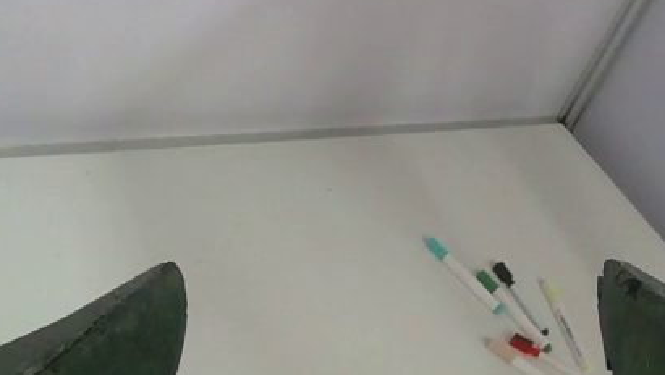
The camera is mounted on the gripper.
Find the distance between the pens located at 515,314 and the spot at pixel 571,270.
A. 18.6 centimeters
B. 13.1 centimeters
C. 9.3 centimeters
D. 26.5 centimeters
B.
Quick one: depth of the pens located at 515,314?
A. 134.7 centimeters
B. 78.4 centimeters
B.
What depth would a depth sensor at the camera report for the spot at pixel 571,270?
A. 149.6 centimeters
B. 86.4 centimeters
B.
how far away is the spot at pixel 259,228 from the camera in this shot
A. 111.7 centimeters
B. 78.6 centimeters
B.
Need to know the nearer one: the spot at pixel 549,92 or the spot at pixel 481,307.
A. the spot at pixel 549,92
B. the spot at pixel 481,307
B.
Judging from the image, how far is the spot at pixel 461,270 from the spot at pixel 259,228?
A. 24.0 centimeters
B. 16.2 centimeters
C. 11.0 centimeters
A.
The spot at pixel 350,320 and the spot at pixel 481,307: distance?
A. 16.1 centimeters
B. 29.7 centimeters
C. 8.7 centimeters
A.
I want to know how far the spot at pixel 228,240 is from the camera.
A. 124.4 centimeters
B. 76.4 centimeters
B.
